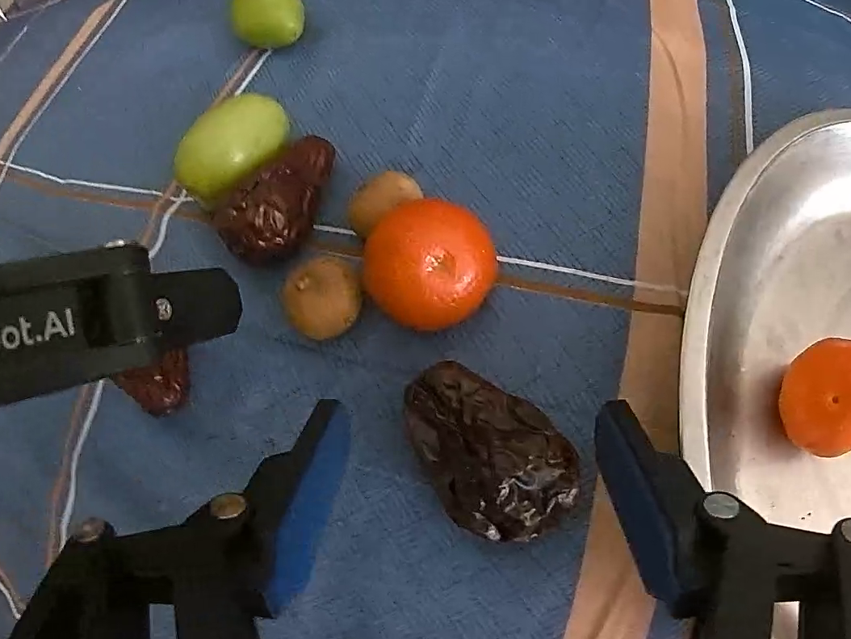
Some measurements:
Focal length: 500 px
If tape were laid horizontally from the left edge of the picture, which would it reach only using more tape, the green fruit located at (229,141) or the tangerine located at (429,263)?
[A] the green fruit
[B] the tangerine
B
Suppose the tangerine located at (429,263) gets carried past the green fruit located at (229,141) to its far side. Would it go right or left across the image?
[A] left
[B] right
A
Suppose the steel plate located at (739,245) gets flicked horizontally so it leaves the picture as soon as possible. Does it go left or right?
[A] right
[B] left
A
